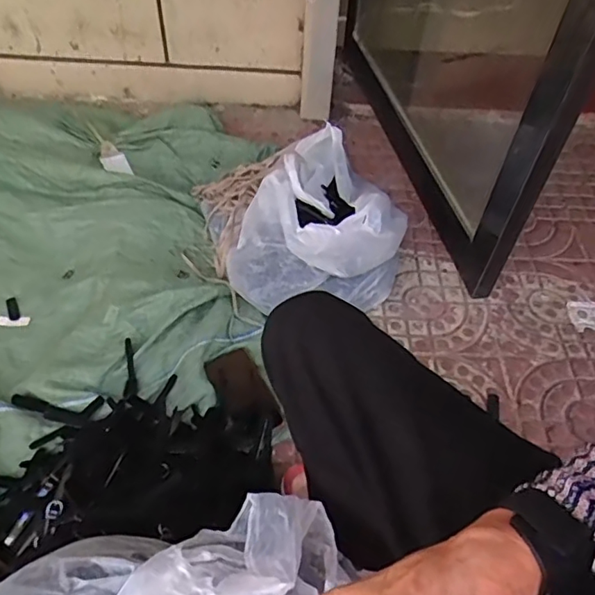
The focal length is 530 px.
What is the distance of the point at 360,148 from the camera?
53.97 inches

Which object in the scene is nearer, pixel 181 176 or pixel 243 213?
pixel 243 213

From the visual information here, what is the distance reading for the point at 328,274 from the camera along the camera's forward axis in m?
0.951

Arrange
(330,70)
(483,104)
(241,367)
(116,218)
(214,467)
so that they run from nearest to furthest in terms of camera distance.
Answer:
(214,467) → (241,367) → (116,218) → (330,70) → (483,104)

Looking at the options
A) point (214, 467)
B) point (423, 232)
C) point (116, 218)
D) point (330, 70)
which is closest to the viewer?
point (214, 467)

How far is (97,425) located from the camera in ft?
2.797

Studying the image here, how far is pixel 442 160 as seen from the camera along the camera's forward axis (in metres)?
1.366

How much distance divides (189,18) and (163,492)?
1.107m

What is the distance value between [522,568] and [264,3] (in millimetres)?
1267

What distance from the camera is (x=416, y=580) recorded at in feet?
0.866

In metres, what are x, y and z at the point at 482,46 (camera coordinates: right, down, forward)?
(0.830, -1.126, 2.363)

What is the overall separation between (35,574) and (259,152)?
1013mm

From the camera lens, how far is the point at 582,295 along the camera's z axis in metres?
1.138

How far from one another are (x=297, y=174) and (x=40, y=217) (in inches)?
20.93

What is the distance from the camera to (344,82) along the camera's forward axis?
1527 mm

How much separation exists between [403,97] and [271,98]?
43.9 centimetres

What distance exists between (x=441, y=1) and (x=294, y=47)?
0.904 meters

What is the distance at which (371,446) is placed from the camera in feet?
1.460

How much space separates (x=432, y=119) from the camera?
144.0cm

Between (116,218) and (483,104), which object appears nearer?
(116,218)

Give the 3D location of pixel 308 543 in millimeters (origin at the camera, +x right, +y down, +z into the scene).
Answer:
(11, 246, 532)

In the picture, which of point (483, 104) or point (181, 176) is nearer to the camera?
point (181, 176)

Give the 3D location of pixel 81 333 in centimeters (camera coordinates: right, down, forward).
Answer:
(-38.6, 6.4, 95.4)
